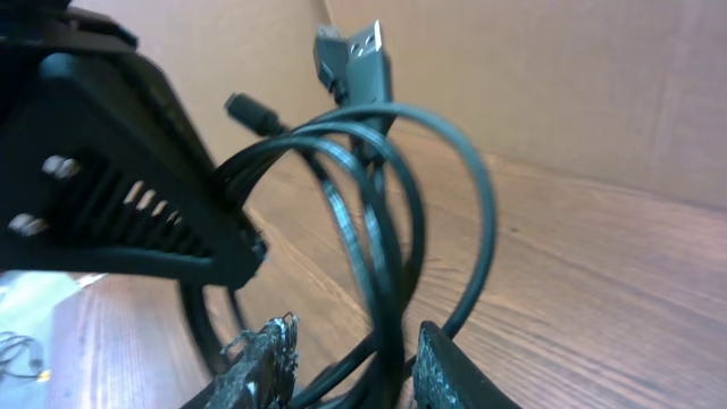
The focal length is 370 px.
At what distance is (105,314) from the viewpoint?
68.0 centimetres

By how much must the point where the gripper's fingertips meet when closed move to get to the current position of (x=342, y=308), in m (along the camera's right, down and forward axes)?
(-0.025, 0.111, 0.414)

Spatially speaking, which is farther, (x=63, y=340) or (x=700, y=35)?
(x=63, y=340)

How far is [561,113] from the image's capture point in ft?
1.762

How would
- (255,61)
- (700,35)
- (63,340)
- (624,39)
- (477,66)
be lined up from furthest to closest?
(255,61), (63,340), (477,66), (624,39), (700,35)

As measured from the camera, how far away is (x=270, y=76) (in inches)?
35.46

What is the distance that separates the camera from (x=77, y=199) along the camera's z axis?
0.340 ft

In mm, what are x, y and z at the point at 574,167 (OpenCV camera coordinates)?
(331, -54, 569)

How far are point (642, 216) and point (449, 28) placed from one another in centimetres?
40.4

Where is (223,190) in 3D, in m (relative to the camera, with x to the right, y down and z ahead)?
(-0.047, -0.004, 0.125)

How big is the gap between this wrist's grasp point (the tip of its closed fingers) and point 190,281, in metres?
0.063

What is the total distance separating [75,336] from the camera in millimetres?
655

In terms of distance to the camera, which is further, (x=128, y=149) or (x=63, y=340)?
(x=63, y=340)

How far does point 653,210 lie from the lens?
0.471 meters

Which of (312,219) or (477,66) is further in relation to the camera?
(312,219)

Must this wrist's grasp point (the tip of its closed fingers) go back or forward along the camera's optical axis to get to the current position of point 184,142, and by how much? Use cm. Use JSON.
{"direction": "forward", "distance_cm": 2.5}

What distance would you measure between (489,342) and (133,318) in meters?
0.592

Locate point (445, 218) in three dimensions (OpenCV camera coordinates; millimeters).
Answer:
(135, 26, 587)

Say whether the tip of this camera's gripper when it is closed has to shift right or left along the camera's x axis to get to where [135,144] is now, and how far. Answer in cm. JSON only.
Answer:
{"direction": "left", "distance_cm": 6.0}

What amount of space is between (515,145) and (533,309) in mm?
319

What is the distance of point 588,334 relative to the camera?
1.235 ft

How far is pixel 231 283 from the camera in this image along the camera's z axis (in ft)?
0.413

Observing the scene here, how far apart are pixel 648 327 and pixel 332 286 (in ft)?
1.238

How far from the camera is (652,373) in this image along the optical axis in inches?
13.10

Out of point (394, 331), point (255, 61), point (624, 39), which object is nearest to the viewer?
point (394, 331)

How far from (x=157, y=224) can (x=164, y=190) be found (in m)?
0.012

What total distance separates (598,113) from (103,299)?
0.912 meters
